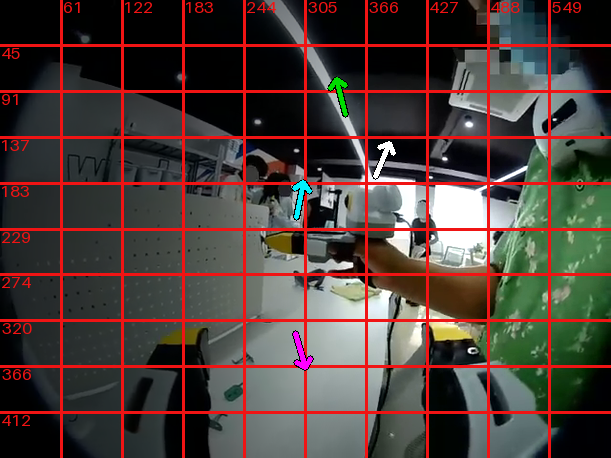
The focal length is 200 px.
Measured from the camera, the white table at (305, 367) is 0.41 m away.
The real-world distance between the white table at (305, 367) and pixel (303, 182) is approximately 5.38 m.
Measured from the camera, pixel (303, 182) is 5.48 m away.
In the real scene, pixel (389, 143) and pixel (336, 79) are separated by 2.28 m, point to point.
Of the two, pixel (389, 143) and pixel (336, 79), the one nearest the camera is pixel (336, 79).
